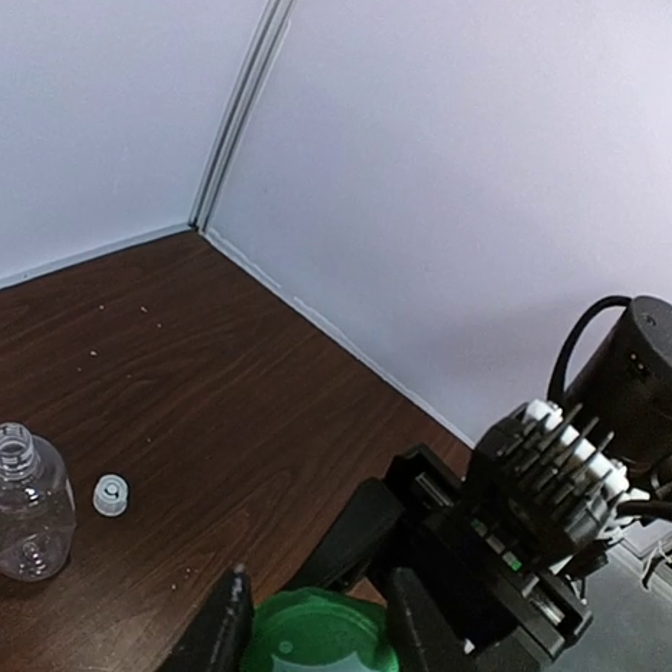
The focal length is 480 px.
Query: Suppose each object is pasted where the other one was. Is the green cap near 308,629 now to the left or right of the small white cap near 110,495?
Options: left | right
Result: left
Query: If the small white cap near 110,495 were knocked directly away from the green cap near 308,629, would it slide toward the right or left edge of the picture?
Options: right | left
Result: left
